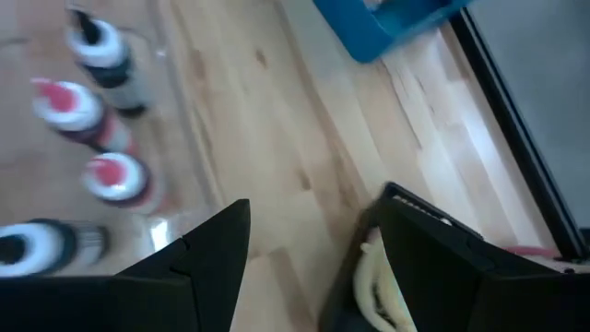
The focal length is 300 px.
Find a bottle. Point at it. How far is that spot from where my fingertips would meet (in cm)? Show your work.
Where the fingertips would meet: pixel (323, 214), depth ≈ 10.9 cm
Bottle: pixel (72, 110), depth ≈ 17.4 cm
Ahead = object depth - fingertip depth = 17.4 - 10.9 = 6.5 cm
Right of the fingertips ≈ -14.1 cm
Down from the fingertips ≈ -5.0 cm
Total distance = sqrt(ahead^2 + right^2 + down^2) = sqrt(6.5^2 + (-14.1)^2 + (-5.0)^2) = 16.3 cm
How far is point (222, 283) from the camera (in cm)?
7.6
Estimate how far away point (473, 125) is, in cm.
37.7
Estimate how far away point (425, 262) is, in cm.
7.6
